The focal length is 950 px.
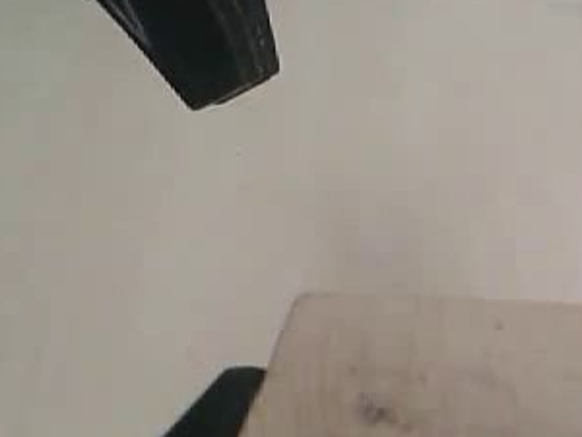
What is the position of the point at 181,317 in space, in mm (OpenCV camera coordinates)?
(-50, 46, 463)

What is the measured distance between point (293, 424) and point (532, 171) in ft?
1.540

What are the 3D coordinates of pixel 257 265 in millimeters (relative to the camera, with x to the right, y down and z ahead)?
(-17, 23, 490)

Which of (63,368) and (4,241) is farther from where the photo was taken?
(4,241)

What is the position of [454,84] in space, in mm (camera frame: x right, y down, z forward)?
(109, -90, 628)

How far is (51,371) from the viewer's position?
44.1 cm

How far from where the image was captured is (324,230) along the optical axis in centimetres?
51.0

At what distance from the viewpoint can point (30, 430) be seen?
416 millimetres

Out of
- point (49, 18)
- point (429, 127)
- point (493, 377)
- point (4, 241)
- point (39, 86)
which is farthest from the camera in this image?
point (49, 18)

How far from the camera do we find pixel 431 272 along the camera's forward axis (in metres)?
0.477

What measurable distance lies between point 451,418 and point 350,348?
1.5cm

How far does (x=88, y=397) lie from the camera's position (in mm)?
427

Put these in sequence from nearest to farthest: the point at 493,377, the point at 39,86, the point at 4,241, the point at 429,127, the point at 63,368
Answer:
the point at 493,377
the point at 63,368
the point at 4,241
the point at 429,127
the point at 39,86

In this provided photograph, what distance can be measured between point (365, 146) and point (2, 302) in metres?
0.218

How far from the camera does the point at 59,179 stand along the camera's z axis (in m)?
0.561

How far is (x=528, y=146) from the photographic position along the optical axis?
0.564 meters

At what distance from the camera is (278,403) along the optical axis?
9.9 cm

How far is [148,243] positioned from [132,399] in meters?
0.106

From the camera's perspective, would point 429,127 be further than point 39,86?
No

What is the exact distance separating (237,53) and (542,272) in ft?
0.936

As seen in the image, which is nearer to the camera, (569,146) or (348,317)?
(348,317)

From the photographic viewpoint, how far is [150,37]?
9.42 inches

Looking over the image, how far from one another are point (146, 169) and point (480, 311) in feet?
1.531
